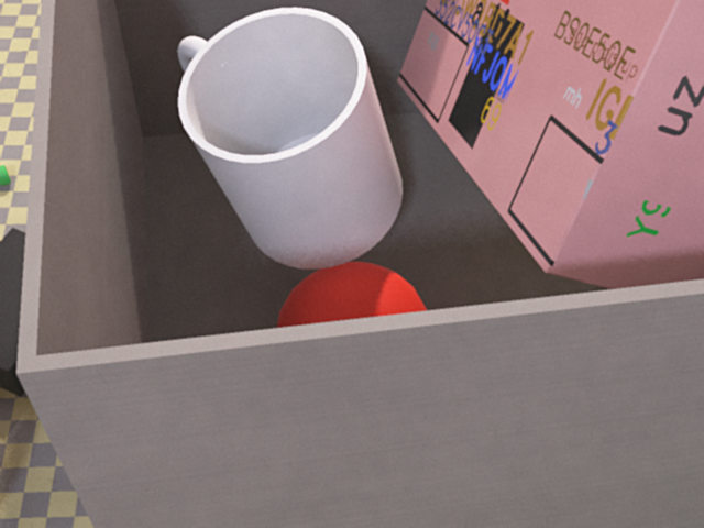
Question: Can you estimate how far the mug near (281,108) is from the spot at (134,50) (centimeters)?
Answer: 12.0 centimetres.

Question: Compute the depth of the spot at (208,191) in camera coordinates. Use centimeters.
Answer: 54.0 centimetres.

Question: Of the spot at (360,359) and the spot at (134,50), which is a longer way from the camera?
Answer: The spot at (134,50).

